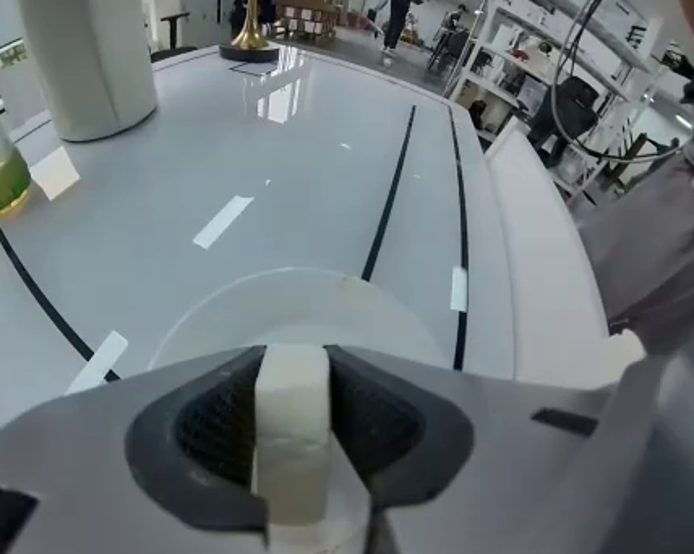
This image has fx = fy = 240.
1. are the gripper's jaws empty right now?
no, they're holding a pale block.
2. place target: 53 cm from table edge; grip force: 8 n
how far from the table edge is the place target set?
53 cm
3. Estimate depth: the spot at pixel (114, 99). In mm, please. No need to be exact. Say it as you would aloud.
One hundred twenty-eight millimetres
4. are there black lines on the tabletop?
yes, there are several
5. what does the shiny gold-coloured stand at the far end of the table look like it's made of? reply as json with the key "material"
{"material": "metal"}
